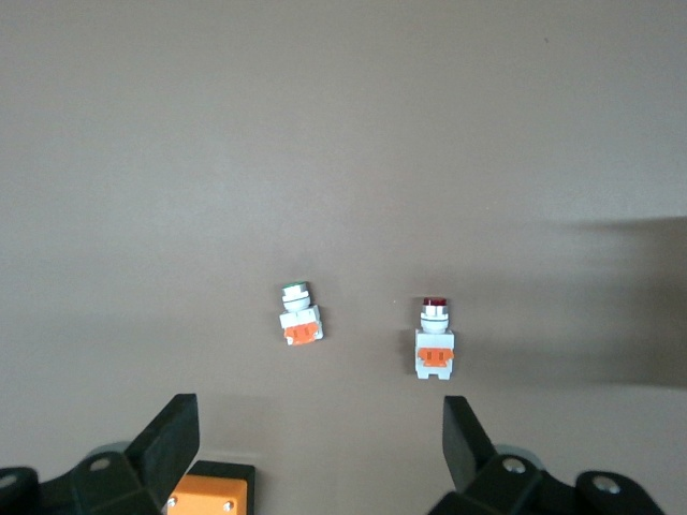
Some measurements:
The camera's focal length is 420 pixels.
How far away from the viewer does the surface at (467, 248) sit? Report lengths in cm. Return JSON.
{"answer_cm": 43.9}
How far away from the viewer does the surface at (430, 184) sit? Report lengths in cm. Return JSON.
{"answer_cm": 43.8}
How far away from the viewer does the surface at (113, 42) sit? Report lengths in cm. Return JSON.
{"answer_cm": 45.4}
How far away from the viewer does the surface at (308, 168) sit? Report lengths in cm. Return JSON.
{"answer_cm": 44.6}
